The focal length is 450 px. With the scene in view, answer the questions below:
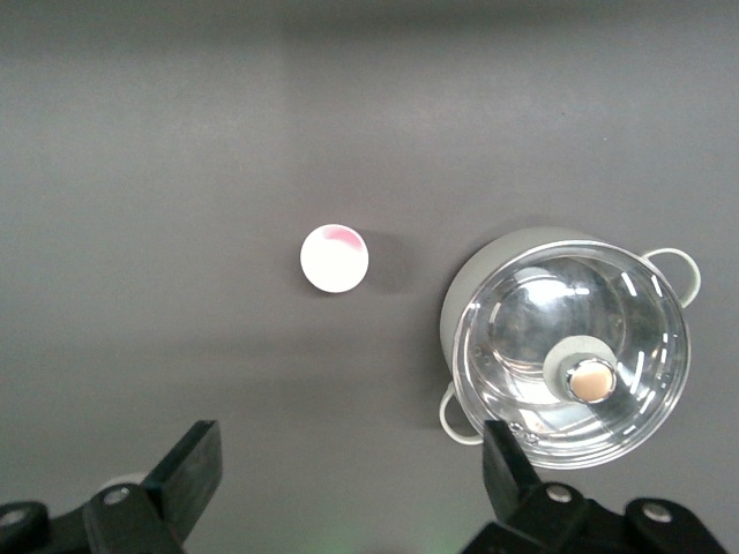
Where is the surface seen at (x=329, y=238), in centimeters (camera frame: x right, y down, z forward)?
(-4.9, -4.6, 50.9)

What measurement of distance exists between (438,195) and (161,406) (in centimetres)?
48.9

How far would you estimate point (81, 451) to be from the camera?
25.96 inches

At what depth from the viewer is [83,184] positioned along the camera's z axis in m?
0.59

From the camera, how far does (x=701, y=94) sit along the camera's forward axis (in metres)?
0.53

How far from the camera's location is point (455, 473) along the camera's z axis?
2.076 feet

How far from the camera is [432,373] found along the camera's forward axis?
60.8cm

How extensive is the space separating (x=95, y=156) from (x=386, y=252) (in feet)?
1.32

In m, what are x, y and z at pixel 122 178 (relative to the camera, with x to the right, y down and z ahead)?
(-0.328, -0.132, 0.583)

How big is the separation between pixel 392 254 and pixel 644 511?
1.617ft

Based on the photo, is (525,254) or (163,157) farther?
(163,157)

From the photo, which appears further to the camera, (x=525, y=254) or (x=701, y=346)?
(x=701, y=346)

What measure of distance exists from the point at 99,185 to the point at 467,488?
655mm

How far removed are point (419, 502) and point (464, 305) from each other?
0.34 m

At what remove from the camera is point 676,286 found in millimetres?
558

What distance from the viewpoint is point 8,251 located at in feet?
2.00

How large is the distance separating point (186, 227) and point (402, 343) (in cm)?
32.6

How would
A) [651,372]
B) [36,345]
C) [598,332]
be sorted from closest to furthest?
[651,372]
[598,332]
[36,345]

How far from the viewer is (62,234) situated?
601 mm

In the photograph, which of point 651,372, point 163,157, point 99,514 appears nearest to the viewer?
point 99,514

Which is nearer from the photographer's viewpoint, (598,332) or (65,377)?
(598,332)

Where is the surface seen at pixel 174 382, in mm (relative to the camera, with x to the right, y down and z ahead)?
(-280, 147, 631)

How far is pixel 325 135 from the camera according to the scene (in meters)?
0.56
